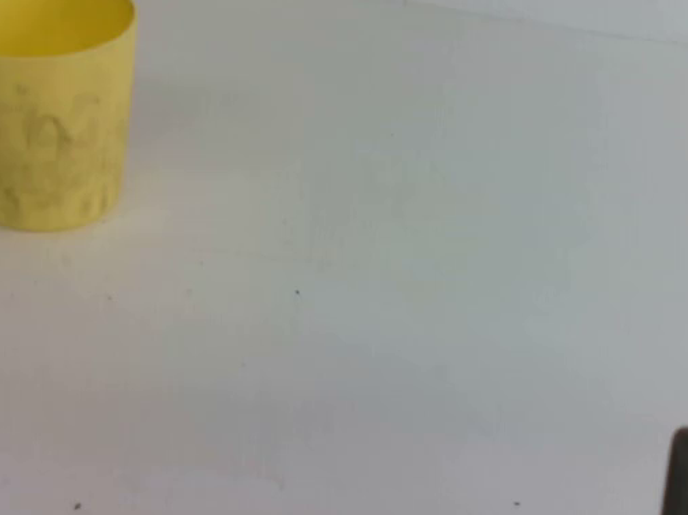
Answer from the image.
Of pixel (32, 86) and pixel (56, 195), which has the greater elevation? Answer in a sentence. Pixel (32, 86) is higher.
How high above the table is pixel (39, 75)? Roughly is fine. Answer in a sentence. Its height is 0.08 m.
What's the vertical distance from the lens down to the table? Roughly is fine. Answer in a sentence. The camera is at 0.24 m.
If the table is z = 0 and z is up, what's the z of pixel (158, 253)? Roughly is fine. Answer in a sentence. Its height is 0.00 m.
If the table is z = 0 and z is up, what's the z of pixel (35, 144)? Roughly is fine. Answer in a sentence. Its height is 0.05 m.
